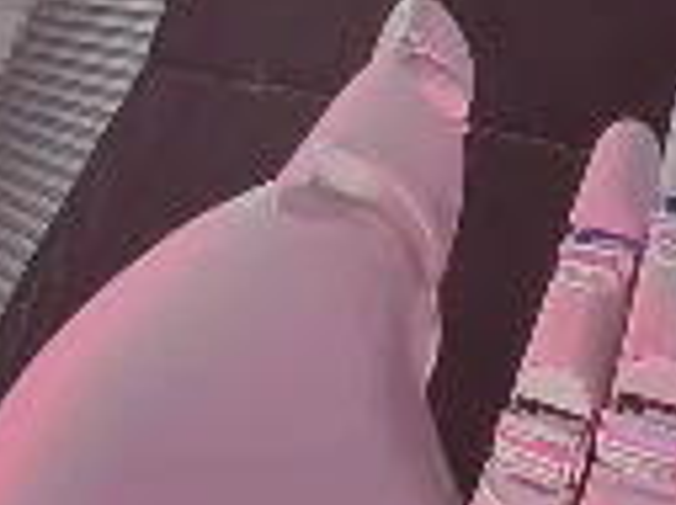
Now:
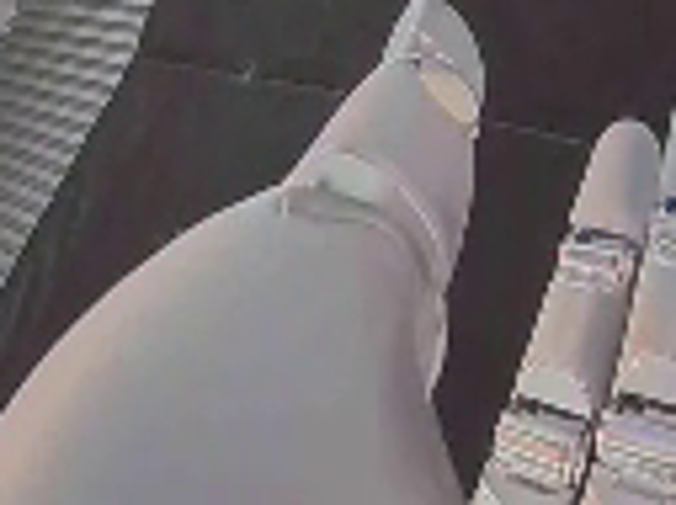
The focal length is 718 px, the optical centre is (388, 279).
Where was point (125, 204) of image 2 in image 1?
[135, 212]
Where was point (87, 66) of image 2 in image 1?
[92, 71]
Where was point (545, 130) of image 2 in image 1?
[554, 140]
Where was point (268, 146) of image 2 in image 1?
[279, 155]
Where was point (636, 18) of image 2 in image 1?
[648, 29]
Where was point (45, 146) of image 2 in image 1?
[53, 151]
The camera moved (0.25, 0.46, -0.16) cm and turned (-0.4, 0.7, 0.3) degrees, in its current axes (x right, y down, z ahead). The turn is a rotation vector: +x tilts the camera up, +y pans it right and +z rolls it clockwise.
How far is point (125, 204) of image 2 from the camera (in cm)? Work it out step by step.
In image 1: (135, 212)
Lens distortion: too large to triangulate
Depth by eye: about 102.3 cm
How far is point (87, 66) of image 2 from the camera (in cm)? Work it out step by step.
In image 1: (92, 71)
Lens distortion: too large to triangulate
Depth by eye: about 118.3 cm
